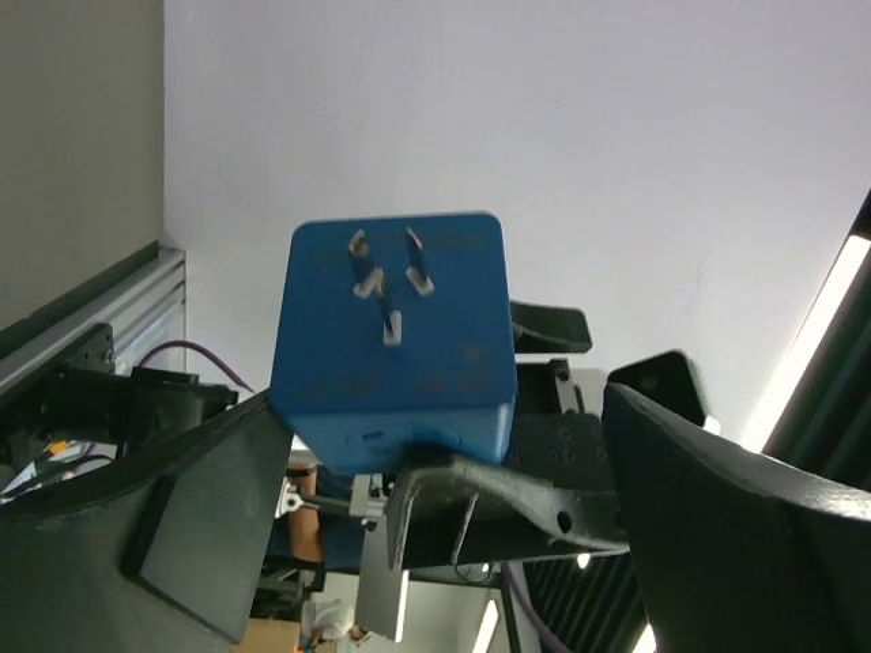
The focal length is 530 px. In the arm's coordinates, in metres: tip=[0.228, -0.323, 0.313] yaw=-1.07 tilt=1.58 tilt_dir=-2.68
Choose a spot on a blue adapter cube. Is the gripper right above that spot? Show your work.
Blue adapter cube: pixel (395, 347)
Spot straight below the gripper: left of the picture
Offset right in the picture ≈ 0.022 m
Offset up in the picture ≈ 0.001 m
Picture right, in the arm's axes = (cos(yaw), sin(yaw)) = (cos(-1.07), sin(-1.07)) = (0.480, -0.877)
Picture up, in the arm's axes = (-sin(yaw), cos(yaw)) = (0.877, 0.480)
Move = offset right · picture right + offset up · picture up = 0.022 · (0.480, -0.877) + 0.001 · (0.877, 0.480) = (0.011, -0.019) m
New position = tip + move = (0.228, -0.323) + (0.011, -0.019) = (0.239, -0.342) m
Length of the move = √(0.011² + (-0.019)²) = 0.022 m
Lined up (within 0.02 m)? 0.022 ≥ 0.02, so no
